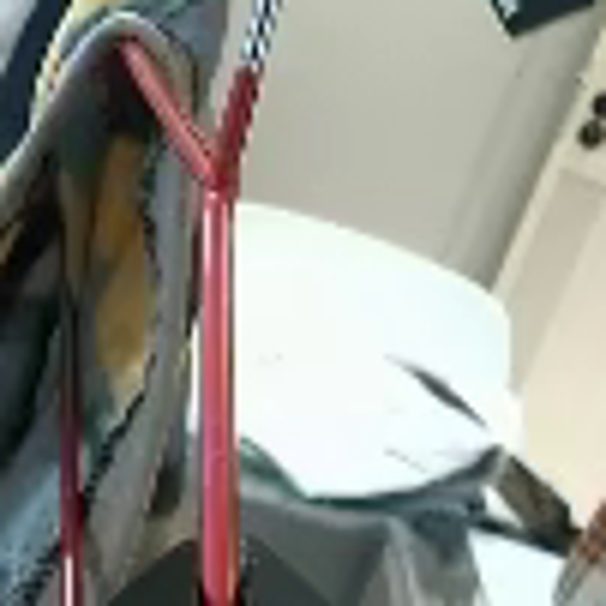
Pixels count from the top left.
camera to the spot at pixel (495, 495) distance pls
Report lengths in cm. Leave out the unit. 132.7
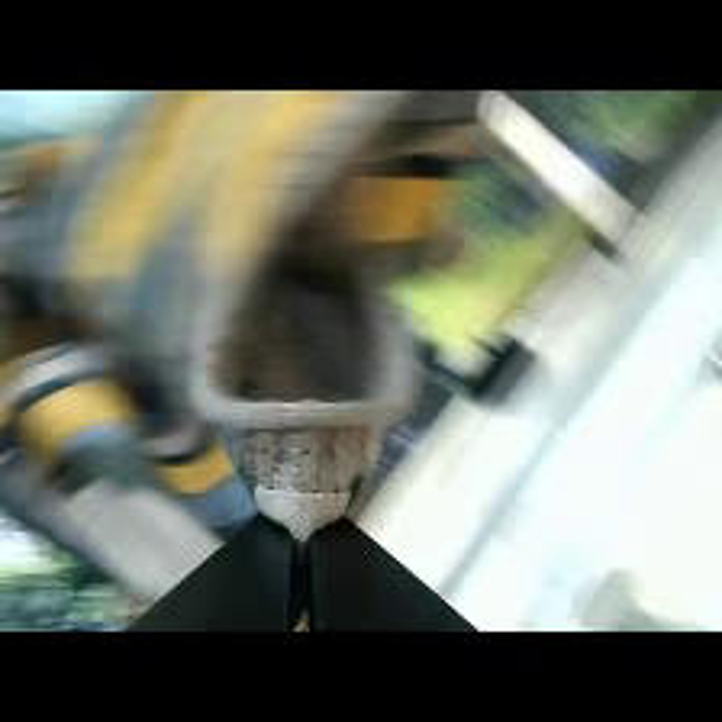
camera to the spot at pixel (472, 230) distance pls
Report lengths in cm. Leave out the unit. 61.5
